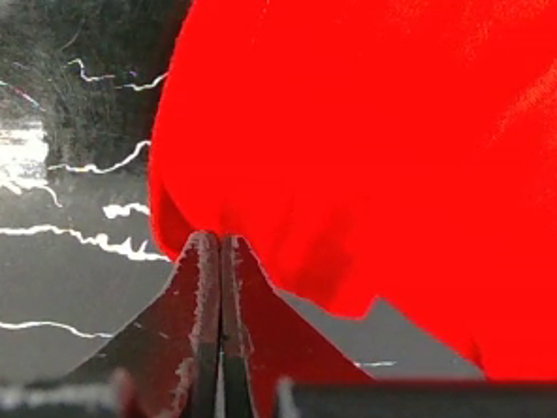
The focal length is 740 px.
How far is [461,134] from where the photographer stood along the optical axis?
17.9 cm

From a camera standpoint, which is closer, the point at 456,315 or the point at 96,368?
the point at 96,368

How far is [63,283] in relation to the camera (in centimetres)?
17.7

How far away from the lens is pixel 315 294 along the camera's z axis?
193mm

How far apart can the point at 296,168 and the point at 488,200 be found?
5.2cm

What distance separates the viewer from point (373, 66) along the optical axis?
16.6cm

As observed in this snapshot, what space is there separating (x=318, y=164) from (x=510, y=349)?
0.279 feet

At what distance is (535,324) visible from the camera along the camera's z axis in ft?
0.70

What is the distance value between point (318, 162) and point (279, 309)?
7.5 centimetres

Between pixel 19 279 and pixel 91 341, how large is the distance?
0.083ft

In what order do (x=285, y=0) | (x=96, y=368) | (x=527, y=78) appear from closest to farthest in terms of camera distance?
(x=96, y=368), (x=285, y=0), (x=527, y=78)

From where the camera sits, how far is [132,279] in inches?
7.11

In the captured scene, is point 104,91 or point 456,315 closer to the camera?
point 104,91

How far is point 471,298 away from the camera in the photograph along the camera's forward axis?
20.4cm

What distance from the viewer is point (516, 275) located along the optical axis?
0.20m

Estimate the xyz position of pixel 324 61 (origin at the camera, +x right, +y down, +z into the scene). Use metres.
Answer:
(0.010, -0.033, 0.163)

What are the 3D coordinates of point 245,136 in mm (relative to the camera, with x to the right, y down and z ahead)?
(-8, -17, 167)

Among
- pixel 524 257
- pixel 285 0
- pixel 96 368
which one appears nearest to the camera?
pixel 96 368

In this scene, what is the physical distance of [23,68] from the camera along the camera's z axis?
150 mm

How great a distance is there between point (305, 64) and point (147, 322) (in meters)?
0.08

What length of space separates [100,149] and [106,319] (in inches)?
1.82

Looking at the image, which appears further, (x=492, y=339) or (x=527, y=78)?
(x=492, y=339)

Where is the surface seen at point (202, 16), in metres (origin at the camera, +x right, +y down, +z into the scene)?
(-0.016, -0.041, 0.152)
